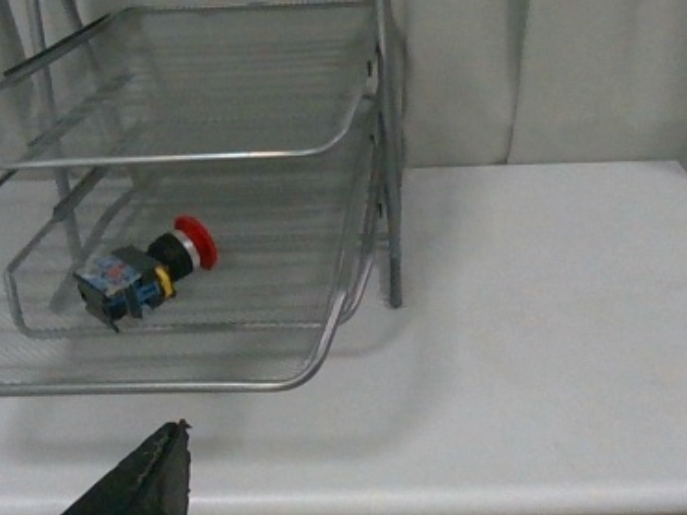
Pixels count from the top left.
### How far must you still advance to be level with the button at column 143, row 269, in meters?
~0.293m

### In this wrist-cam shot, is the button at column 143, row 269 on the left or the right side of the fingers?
left

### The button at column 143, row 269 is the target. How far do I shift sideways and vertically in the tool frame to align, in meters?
0.159m left, 0.150m down

